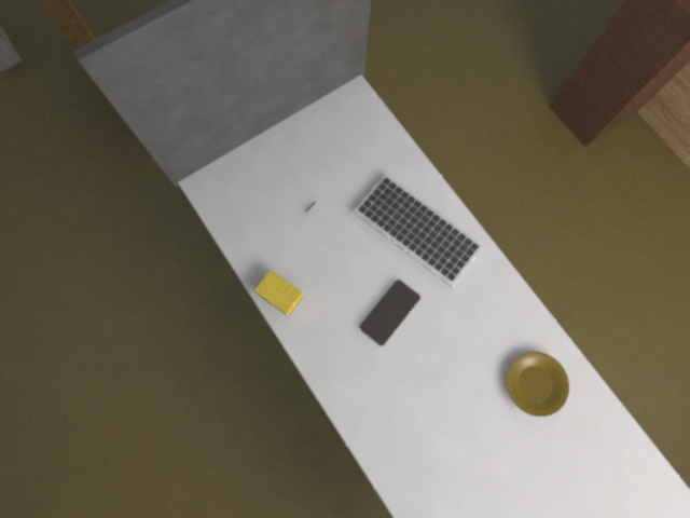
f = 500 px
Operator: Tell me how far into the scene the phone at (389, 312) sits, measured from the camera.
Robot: ~1160 mm
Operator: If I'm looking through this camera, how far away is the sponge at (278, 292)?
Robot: ~1143 mm
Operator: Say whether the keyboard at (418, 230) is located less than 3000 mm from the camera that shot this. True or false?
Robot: true
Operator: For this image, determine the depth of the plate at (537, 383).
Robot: ~1126 mm
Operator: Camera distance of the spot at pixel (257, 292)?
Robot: ~1144 mm
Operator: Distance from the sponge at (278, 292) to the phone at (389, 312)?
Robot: ~259 mm
